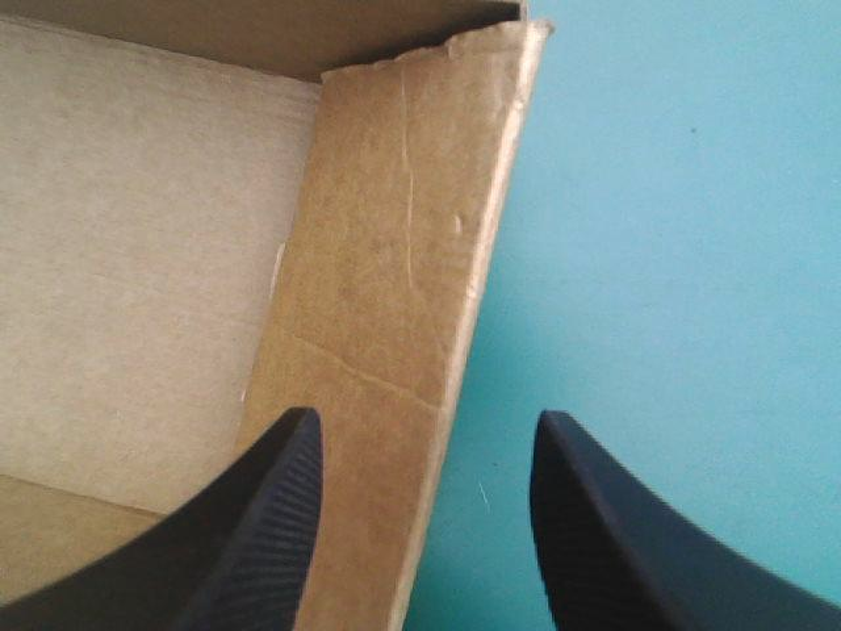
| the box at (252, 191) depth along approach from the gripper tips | 144 mm |
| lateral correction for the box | Left by 66 mm |
